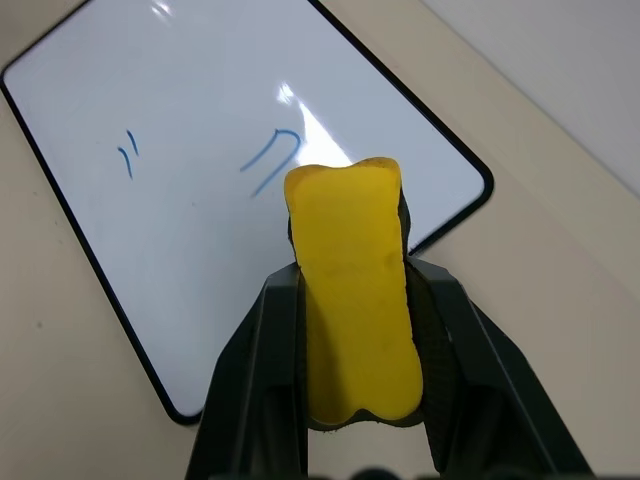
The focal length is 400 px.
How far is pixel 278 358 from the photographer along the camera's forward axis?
6.3 cm

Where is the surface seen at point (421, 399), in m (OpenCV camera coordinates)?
(0.021, 0.031, 0.077)

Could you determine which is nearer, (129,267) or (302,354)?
(302,354)

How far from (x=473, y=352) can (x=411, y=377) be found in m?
0.018

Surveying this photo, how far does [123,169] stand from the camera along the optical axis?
0.260m

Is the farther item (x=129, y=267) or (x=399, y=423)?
(x=129, y=267)

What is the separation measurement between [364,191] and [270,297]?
34 mm

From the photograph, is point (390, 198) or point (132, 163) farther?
point (132, 163)

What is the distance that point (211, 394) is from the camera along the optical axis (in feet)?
0.201

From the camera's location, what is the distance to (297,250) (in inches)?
3.47

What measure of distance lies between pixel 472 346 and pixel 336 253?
34 millimetres

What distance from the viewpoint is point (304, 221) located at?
9.0 centimetres

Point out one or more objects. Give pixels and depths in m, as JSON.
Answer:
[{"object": "bright yellow soft-looking wedge eraser", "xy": [355, 291], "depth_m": 0.084}]

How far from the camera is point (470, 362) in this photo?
0.064 m

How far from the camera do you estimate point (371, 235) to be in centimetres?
8.8

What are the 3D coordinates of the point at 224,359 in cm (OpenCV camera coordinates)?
(-1.5, 2.0, 6.6)

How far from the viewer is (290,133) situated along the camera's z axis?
233mm
